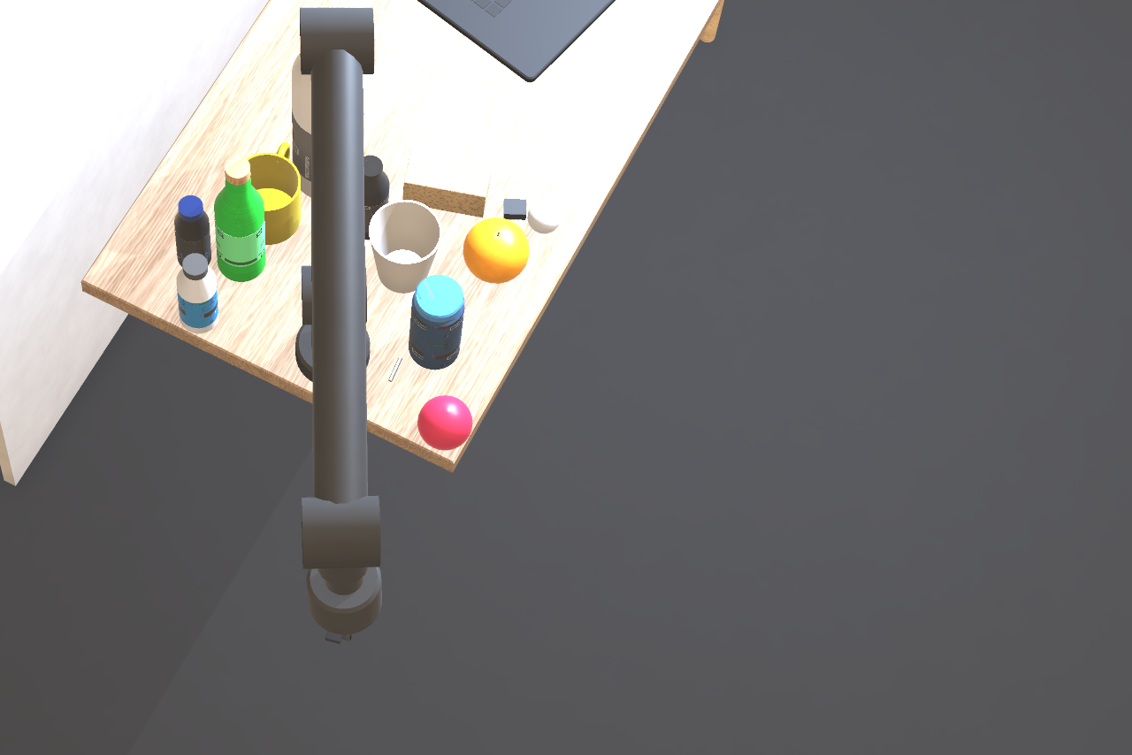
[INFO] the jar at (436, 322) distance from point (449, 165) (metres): 0.27
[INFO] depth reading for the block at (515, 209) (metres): 3.41
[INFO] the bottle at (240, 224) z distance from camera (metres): 3.22
